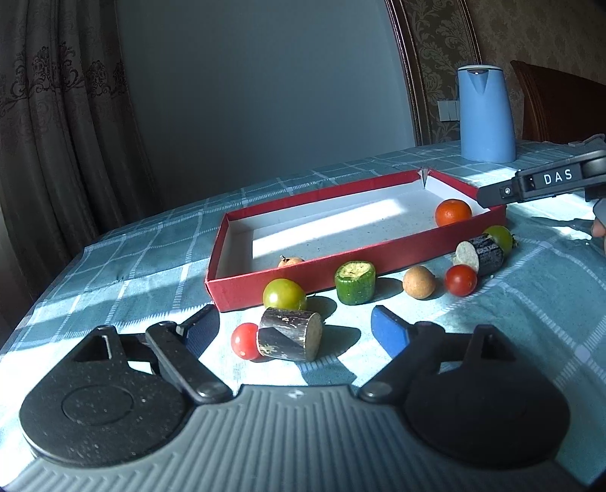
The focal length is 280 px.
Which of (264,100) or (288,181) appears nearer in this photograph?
(288,181)

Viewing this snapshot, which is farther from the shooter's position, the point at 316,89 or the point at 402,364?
the point at 316,89

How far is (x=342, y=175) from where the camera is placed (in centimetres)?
59.8

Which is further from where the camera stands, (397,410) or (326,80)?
(326,80)

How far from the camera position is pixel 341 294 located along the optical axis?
21.6cm

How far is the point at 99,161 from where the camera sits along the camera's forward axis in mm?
826

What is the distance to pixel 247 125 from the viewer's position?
3.750ft

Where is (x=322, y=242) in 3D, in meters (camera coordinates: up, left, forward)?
(-0.003, -0.030, 0.323)

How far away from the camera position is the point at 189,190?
126.5cm

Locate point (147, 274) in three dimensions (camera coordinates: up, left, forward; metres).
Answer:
(-0.047, 0.197, 0.338)

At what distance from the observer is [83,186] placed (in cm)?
78.9

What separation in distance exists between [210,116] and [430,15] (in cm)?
107.6

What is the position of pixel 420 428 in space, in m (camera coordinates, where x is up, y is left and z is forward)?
(-0.039, -0.026, 0.044)

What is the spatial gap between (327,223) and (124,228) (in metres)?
0.521

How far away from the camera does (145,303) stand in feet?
0.909

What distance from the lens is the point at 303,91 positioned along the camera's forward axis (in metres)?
1.075

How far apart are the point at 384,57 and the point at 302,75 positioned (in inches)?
14.36

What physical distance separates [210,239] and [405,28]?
3.641 feet

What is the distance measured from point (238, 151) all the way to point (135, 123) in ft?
1.779

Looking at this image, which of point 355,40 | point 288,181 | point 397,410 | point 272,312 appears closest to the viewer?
point 397,410

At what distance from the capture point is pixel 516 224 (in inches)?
10.16

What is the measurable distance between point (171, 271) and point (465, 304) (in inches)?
12.85

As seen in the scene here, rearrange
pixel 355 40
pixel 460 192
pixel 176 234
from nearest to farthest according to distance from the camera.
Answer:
pixel 460 192, pixel 176 234, pixel 355 40
